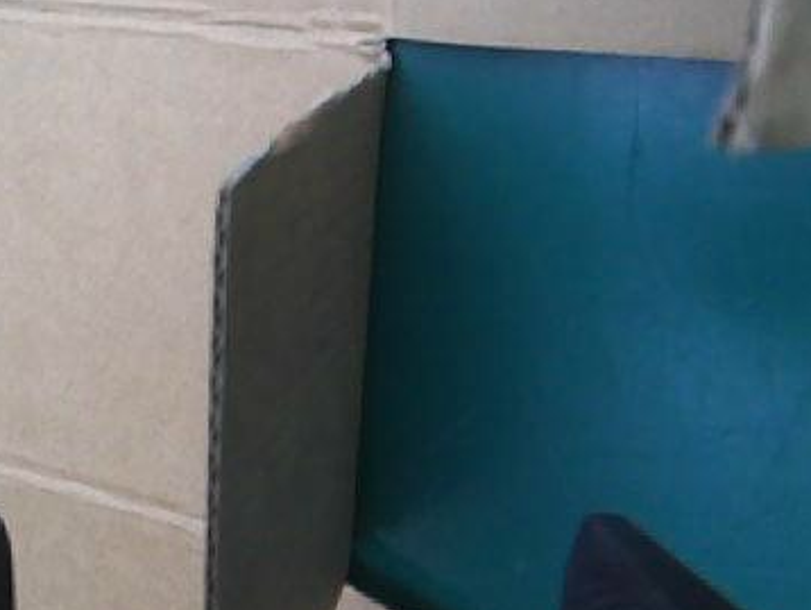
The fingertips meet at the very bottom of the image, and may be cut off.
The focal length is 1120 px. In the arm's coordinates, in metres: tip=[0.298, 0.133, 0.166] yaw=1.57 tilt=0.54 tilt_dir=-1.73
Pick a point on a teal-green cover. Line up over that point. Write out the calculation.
Teal-green cover: pixel (655, 327)
Going straight down, the gripper lands at: (526, 375)
Gap right in the image ~ 0.020 m
Gap up in the image ~ 0.012 m
Image right, in the arm's axes = (cos(yaw), sin(yaw)) = (cos(1.57), sin(1.57)) = (0.001, 1.000)
Image up, in the arm's axes = (-sin(yaw), cos(yaw)) = (-1.000, 0.001)
Move = gap right * image right + gap up * image up = 0.020 * (0.001, 1.000) + 0.012 * (-1.000, 0.001) = (-0.012, 0.020) m
Goal = tip + move = (0.298, 0.133) + (-0.012, 0.020) = (0.286, 0.153) m
Distance to move = sqrt((-0.012)**2 + 0.020**2) = 0.023 m
Already lined up (within 0.02 m)? 0.023 >= 0.02, so no
